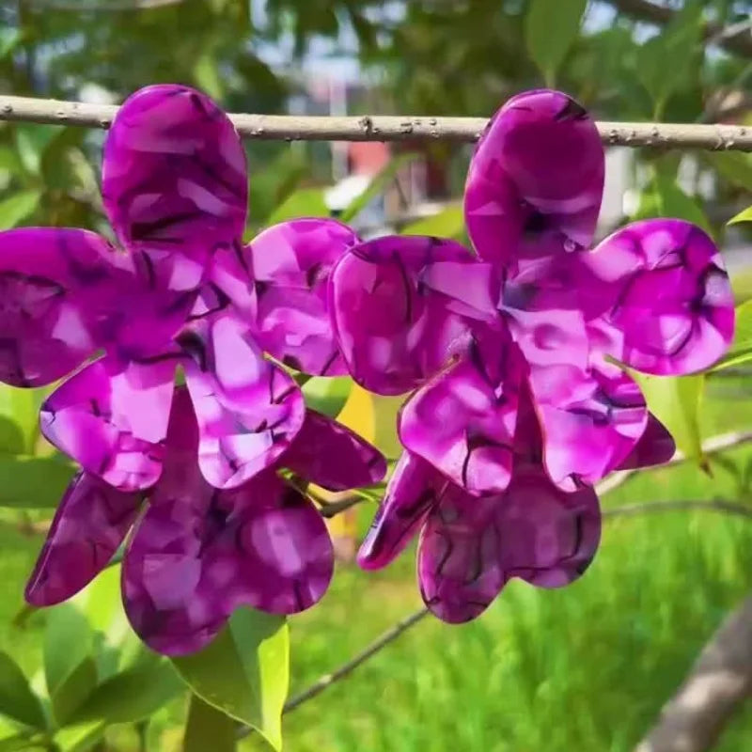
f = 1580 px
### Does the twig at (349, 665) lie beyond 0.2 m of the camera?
Yes.

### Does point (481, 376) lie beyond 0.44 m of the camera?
No.

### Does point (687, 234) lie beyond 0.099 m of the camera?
Yes.

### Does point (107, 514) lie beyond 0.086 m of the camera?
Yes.

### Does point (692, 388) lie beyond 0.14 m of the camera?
Yes.

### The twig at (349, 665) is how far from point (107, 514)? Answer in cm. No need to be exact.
Approximately 16 cm.

